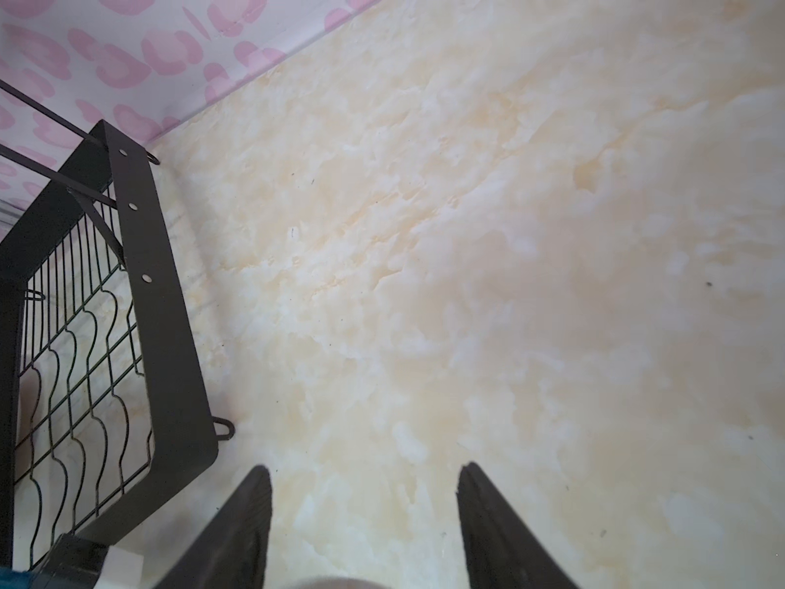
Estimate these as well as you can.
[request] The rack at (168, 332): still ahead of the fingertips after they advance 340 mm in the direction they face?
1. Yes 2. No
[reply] 2
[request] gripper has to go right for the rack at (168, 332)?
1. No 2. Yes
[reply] 1
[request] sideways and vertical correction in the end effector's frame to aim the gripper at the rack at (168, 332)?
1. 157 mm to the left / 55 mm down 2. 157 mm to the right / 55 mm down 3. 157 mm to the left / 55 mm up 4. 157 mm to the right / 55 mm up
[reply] 1
